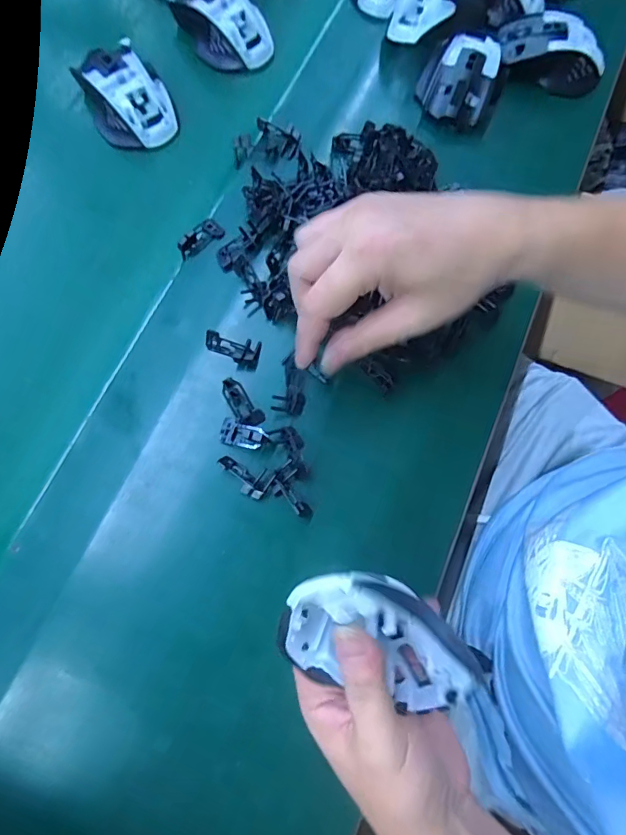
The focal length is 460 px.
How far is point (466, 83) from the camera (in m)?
0.44
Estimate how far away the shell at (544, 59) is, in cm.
47.1
